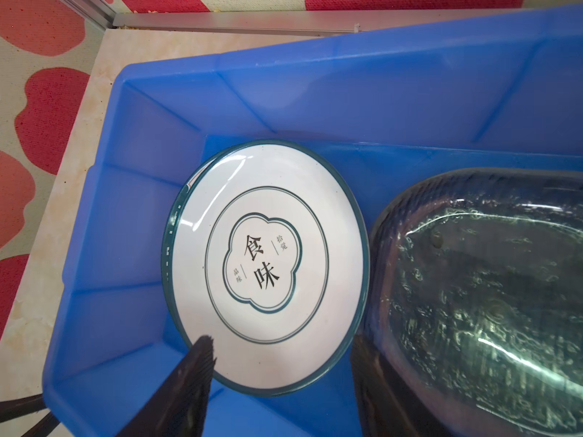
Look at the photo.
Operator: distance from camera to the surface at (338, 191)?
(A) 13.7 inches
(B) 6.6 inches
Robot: B
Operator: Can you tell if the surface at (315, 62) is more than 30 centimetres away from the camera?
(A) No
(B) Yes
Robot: A
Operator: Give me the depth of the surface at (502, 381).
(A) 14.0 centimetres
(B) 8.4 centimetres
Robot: A
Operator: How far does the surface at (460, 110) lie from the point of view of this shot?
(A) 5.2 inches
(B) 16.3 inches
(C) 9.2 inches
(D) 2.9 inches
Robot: A
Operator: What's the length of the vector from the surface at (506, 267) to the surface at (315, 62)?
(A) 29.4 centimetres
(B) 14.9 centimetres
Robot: B
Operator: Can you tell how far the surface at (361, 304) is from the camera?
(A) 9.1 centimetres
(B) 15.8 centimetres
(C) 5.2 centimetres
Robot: B
